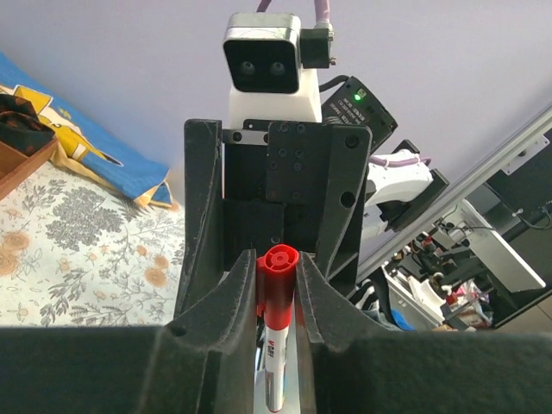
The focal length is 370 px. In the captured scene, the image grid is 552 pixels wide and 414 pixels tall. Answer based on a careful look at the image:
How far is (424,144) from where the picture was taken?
2.582 ft

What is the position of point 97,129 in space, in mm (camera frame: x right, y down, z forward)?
(-374, -162, 782)

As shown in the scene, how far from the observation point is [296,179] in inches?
8.91

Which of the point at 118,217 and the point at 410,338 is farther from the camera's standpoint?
the point at 118,217

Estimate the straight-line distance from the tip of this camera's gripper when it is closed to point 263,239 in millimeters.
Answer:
86

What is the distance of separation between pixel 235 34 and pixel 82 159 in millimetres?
550

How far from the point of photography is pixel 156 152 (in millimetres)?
852

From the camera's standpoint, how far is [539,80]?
0.722 metres

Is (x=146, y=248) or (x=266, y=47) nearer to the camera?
(x=266, y=47)

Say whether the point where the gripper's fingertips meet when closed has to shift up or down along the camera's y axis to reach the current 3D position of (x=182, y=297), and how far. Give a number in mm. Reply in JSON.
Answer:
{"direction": "down", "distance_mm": 23}

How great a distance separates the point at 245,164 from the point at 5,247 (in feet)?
1.332

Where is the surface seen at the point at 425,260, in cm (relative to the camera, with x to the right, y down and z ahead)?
(57.9, 20.5, 141.6)

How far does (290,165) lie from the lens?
0.739 ft

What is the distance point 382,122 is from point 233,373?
0.263m

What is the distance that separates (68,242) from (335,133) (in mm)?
485

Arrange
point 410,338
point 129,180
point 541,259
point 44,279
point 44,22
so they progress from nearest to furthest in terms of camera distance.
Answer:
point 410,338 < point 44,279 < point 129,180 < point 44,22 < point 541,259

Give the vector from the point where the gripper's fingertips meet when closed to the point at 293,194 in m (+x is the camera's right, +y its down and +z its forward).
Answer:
(0.010, -0.028, 0.079)

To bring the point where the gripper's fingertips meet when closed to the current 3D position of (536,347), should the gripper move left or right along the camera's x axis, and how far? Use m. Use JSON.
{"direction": "right", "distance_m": 0.022}

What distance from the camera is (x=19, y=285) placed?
0.450 metres

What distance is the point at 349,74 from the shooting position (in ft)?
2.448

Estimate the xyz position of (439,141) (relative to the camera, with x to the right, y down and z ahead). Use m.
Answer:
(0.350, -0.141, 0.783)

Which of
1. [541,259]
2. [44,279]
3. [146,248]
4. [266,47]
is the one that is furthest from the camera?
[541,259]

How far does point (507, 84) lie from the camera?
731 millimetres

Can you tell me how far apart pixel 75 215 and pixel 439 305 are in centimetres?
137.1

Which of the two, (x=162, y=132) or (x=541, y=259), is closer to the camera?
(x=162, y=132)

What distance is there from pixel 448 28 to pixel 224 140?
66.3 centimetres

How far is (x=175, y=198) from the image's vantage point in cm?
86.0
